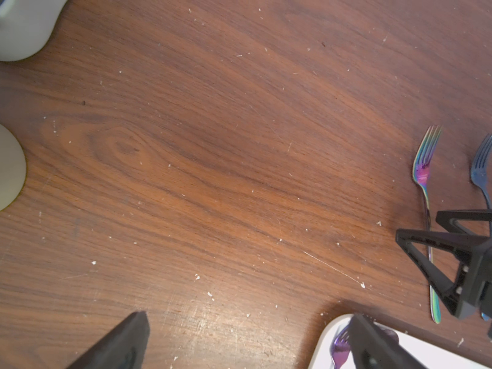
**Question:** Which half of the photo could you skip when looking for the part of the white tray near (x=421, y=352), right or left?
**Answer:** left

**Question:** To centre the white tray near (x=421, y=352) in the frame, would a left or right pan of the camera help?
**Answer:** right

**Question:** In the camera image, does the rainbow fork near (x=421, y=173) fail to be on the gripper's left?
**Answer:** yes

